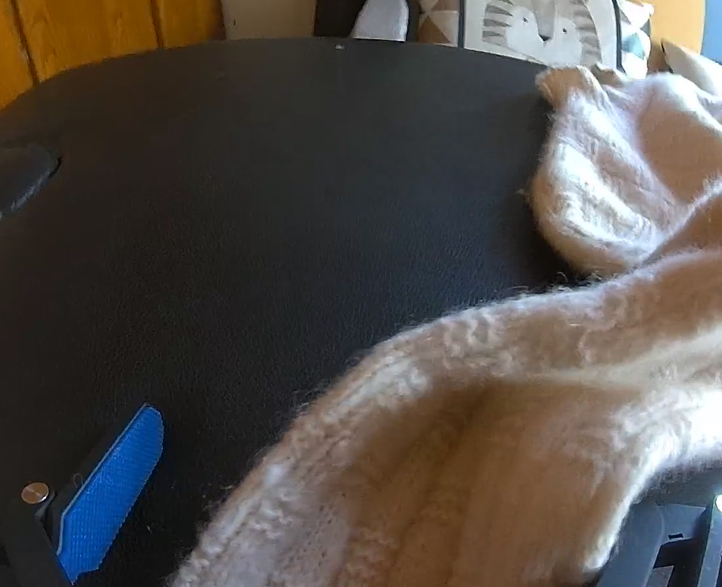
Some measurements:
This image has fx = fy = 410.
Prompt: how far is it the spot at (392, 22) to the spot at (174, 40)
Use cm. Reply in plain English.
Response: I get 60.1cm.

Prompt: How distant is the spot at (561, 6) from the spot at (39, 191) (cm)? Reply in plain English.
Response: 83.6cm or so.

Prompt: Depth estimate for the spot at (581, 52), please. Use cm. Reply in plain English.
Response: The spot at (581, 52) sits about 58.5cm away.

